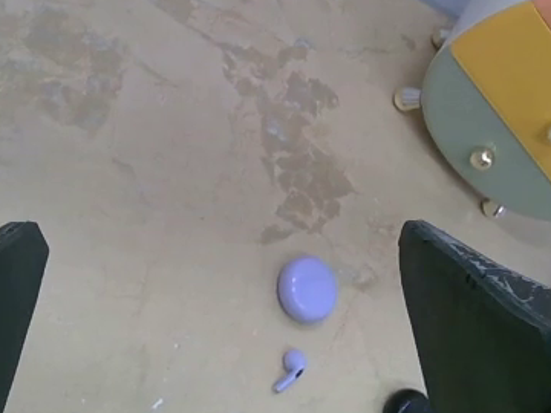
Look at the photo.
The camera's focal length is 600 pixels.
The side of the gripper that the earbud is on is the right.
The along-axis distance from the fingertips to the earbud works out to 86mm.
